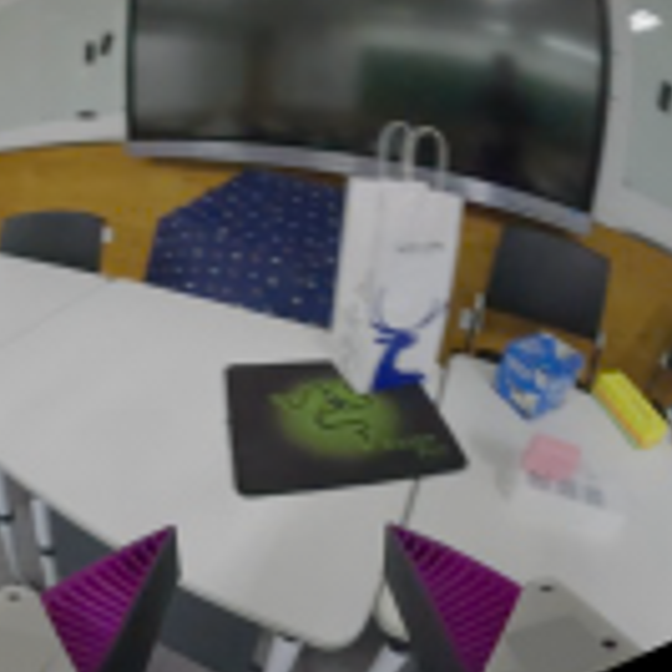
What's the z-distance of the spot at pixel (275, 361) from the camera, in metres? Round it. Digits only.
0.69
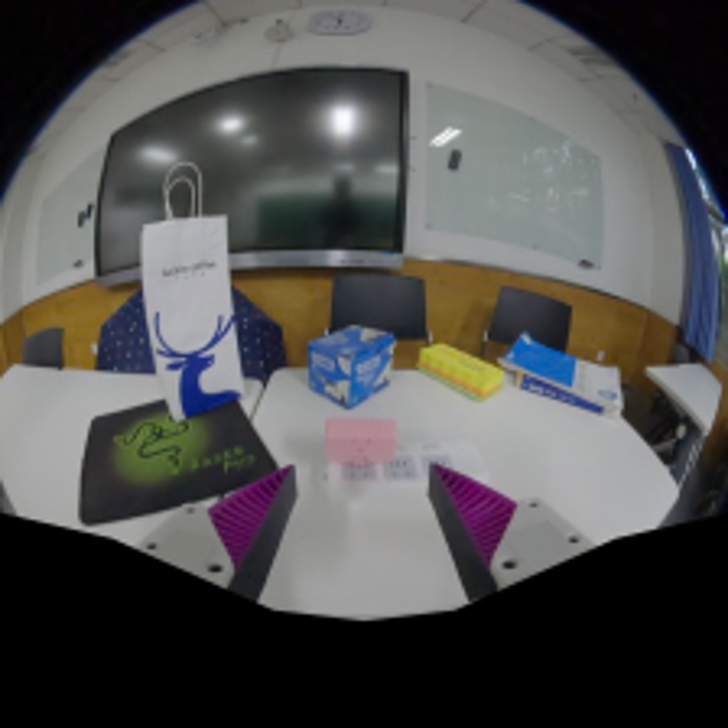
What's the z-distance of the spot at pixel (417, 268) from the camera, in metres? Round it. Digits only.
1.44
